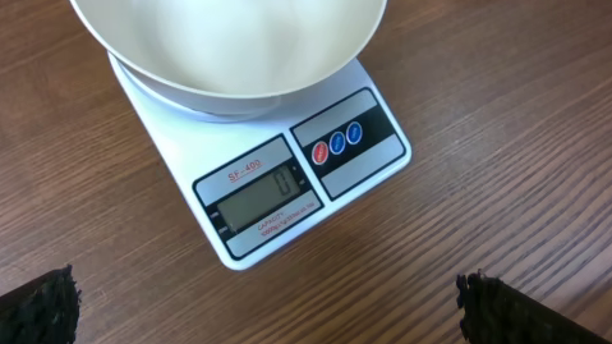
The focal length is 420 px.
How far are you from the scale near (291, 178)? Measure from the fingertips. Use a full sentence. -> The straight-line distance between the gripper tips and the scale near (291, 178) is 174 mm.
How far apart are the jaw tips and the bowl near (221, 12)? Use a full sentence. -> Distance from the claw tips to the bowl near (221, 12) is estimated at 219 mm.
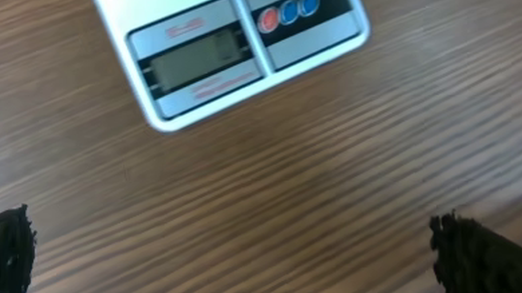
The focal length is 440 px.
How far are you from the white scale near (216, 54)? Measure from the fingertips. Use a full sentence. -> The straight-line distance between the gripper tips and the white scale near (216, 54) is 171 mm.
